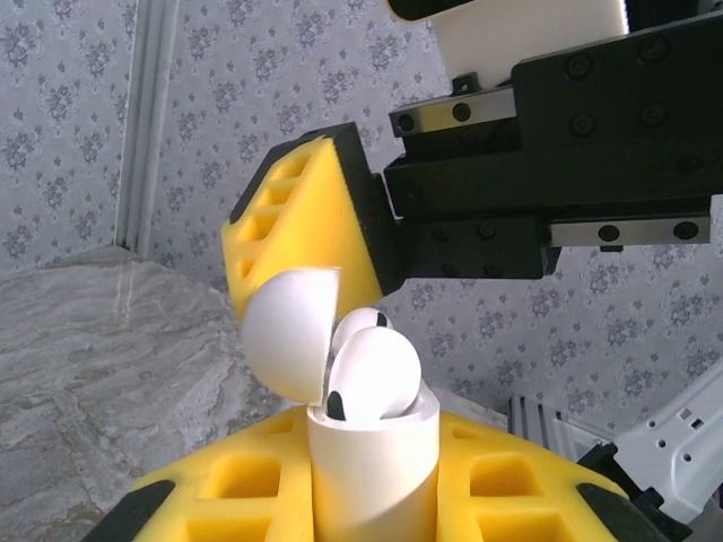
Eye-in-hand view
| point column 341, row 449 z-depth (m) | 0.061 |
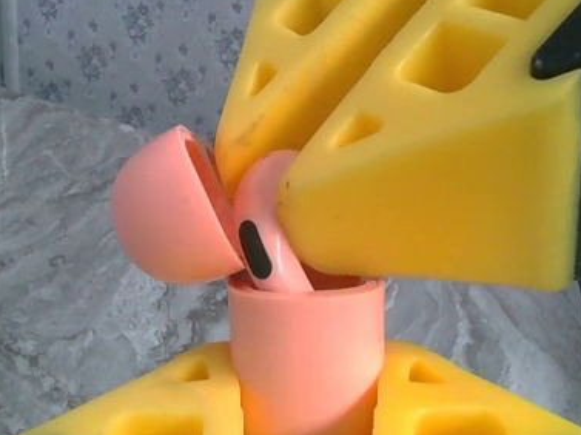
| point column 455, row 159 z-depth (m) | 0.063 |
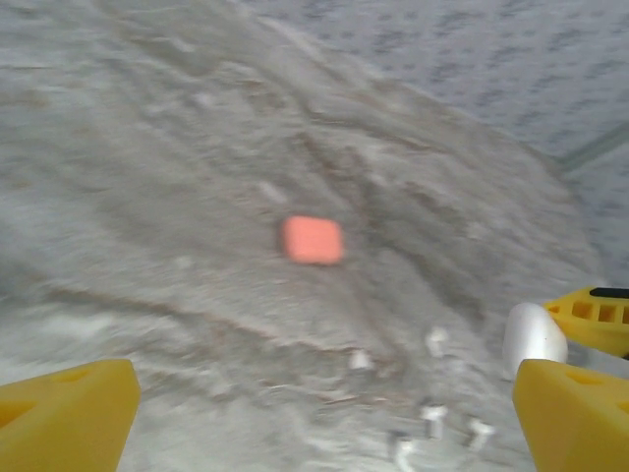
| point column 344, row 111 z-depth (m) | 0.485 |
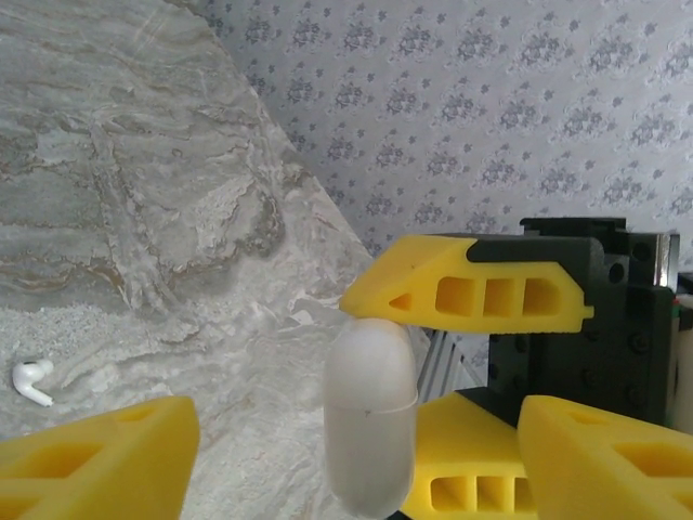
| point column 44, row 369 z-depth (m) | 0.283 |
